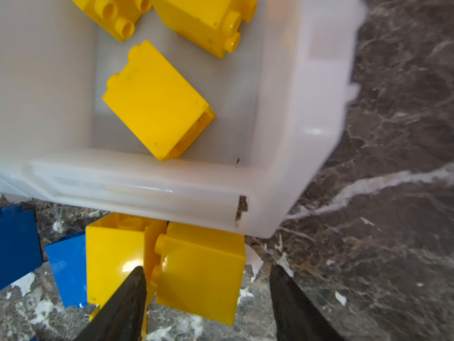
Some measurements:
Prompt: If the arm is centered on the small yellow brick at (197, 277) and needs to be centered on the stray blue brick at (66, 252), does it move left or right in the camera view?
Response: left

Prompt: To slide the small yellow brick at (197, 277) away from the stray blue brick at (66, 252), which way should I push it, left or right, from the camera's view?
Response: right

